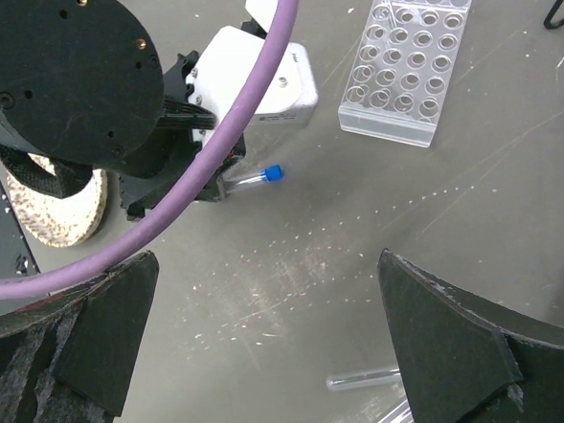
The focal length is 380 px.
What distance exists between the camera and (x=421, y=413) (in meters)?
0.109

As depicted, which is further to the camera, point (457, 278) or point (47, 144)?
point (457, 278)

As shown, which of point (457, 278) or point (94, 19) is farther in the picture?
point (457, 278)

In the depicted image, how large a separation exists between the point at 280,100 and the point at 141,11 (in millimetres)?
324

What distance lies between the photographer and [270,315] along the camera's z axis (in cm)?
31.5

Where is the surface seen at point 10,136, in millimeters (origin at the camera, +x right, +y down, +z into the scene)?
(-90, -25, 121)

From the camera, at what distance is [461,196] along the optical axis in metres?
0.298

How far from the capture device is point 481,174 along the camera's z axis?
29.8cm

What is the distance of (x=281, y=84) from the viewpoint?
0.183m

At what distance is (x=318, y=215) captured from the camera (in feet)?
1.056

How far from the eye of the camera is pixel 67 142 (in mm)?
119

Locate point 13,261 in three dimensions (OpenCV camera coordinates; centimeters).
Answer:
(-28.0, 5.3, 38.4)

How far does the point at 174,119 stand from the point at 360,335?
0.214 metres

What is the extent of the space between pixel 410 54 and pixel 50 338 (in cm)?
30.8

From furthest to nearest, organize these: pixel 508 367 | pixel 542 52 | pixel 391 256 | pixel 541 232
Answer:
pixel 542 52 > pixel 541 232 > pixel 391 256 > pixel 508 367

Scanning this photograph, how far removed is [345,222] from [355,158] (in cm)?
5.7

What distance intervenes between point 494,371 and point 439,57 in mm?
278

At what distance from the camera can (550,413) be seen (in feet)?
0.201

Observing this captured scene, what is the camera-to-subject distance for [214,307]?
32.7cm

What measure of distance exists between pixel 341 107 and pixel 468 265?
157mm

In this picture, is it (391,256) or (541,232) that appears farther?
(541,232)

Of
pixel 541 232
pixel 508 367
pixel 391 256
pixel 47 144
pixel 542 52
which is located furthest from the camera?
pixel 542 52

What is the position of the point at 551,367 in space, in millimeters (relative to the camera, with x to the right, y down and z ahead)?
(42, 24, 59)
